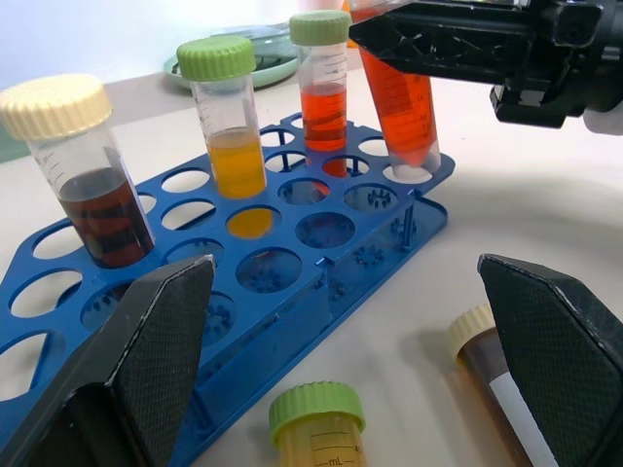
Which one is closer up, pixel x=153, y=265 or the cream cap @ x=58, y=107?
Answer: cream cap @ x=58, y=107
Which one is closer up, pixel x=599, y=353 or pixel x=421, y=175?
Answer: pixel x=599, y=353
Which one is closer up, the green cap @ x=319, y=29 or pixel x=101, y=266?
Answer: pixel x=101, y=266
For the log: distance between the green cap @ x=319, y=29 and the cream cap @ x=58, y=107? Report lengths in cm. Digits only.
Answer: 14.1
